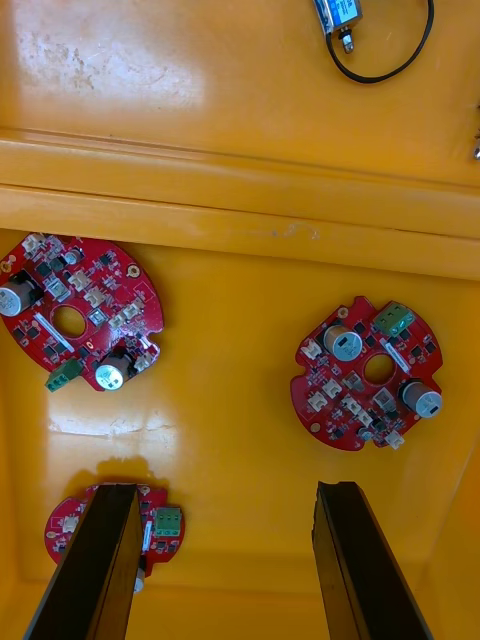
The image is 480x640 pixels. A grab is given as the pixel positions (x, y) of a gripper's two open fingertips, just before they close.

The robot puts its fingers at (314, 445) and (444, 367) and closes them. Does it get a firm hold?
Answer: Yes

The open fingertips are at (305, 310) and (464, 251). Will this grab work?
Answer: No

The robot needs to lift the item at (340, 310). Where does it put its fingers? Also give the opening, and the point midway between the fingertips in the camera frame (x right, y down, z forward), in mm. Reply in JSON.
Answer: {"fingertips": [[294, 427], [370, 298]], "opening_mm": 90, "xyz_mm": [57, 33, 225]}

